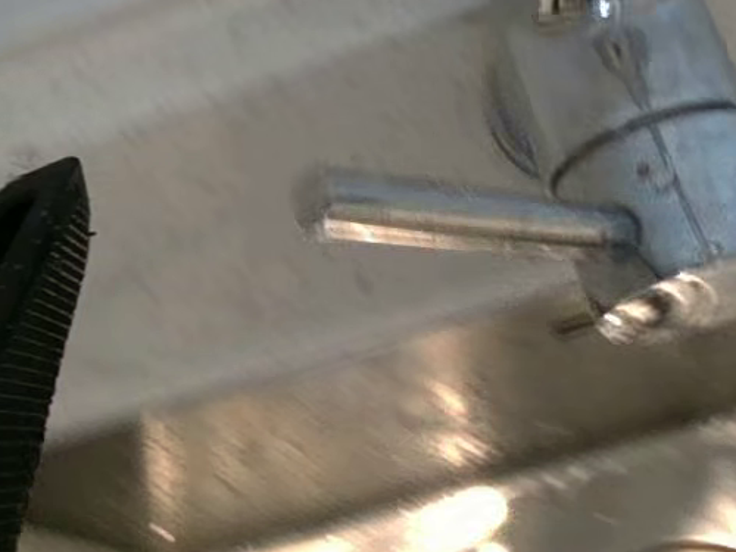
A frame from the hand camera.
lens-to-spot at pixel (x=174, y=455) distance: 31.2cm
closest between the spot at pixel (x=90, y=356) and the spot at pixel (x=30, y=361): the spot at pixel (x=30, y=361)
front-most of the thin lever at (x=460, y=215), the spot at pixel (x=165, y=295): the thin lever at (x=460, y=215)
